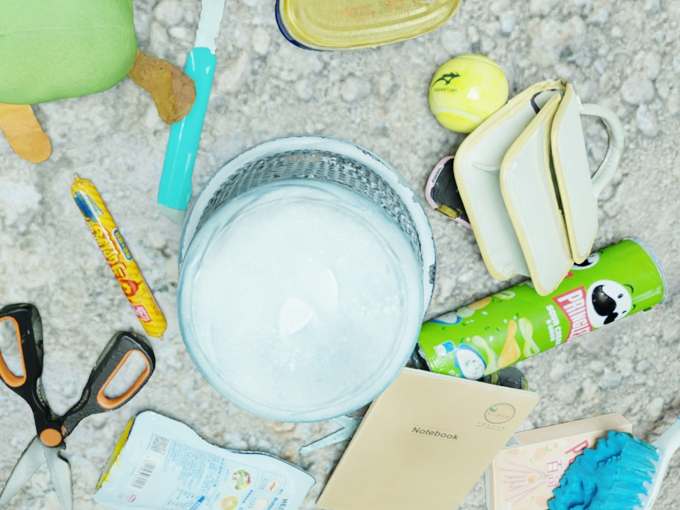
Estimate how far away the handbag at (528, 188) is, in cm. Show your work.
Edges: (542, 81), (542, 295)
Real size parallel to the image plane: about 18.5 cm
Apparent size = 295 - 81 = 214 px
Focal length: about 650 px
Depth = focal length * real size / apparent size = 650 * 18.5 / 214 = 56.2 cm
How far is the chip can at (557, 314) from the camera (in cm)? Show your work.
Edges: (414, 366), (660, 264)
Real size parallel to the image plane: about 25.1 cm
Apparent size = sqrt((660 - 414)^2 + (366 - 264)^2) = 266 px
Depth = focal length * real size / apparent size = 650 * 25.1 / 266 = 61.3 cm
